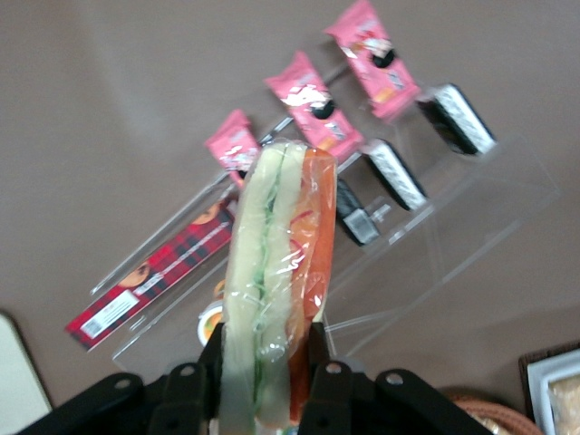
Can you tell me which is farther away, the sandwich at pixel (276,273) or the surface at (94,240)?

surface at (94,240)

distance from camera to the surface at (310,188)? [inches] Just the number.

6.8

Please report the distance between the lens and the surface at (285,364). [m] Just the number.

0.133

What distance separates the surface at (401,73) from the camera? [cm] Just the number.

39.8

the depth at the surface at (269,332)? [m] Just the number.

0.138

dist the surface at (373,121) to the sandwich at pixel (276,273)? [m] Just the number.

0.377

